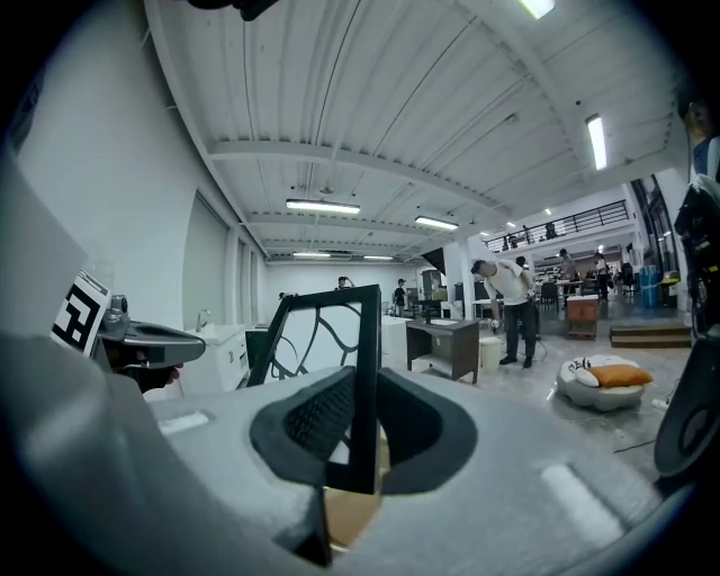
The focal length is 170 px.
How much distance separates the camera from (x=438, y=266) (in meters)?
4.900

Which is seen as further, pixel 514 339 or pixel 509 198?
pixel 509 198

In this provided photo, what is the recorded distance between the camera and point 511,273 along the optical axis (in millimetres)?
1915

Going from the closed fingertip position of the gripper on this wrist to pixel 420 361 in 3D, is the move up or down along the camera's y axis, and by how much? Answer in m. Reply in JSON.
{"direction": "down", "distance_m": 1.213}

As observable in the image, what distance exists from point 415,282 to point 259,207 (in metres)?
4.893

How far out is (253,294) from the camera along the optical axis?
13.599ft

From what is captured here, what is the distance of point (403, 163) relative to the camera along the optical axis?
2.090 meters

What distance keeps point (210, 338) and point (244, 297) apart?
9.517 feet

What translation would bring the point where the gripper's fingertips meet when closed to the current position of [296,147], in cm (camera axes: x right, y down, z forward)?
(-78.6, -161.8, 147.2)

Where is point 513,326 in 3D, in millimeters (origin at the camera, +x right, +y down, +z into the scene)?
(2163, 629, 1992)

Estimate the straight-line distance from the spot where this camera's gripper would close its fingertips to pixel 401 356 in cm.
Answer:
321.3

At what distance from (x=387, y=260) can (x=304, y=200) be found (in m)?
3.563

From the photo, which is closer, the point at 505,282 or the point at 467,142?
the point at 467,142

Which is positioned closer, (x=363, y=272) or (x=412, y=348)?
(x=412, y=348)

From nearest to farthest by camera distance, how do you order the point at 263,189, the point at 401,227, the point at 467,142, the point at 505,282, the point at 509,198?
the point at 467,142 → the point at 505,282 → the point at 263,189 → the point at 509,198 → the point at 401,227

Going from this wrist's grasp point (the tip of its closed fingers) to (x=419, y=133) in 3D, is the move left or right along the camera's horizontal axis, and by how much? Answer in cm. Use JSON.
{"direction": "right", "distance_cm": 63.0}

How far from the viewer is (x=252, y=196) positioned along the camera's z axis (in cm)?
245.1

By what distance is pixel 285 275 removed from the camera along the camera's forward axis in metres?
4.608

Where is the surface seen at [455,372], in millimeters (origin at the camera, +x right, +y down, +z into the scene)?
(930, 926, 1536)

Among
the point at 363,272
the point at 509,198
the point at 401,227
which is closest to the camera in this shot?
the point at 509,198

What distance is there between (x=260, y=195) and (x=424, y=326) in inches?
129.20

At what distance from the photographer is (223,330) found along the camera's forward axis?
1701 mm

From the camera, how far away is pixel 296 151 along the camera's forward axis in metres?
1.578

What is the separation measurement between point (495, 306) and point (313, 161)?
305.4 cm

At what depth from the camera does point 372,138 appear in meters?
1.653

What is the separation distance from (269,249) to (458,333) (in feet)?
15.659

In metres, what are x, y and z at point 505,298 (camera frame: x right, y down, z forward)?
(2.037, 0.217, 2.068)
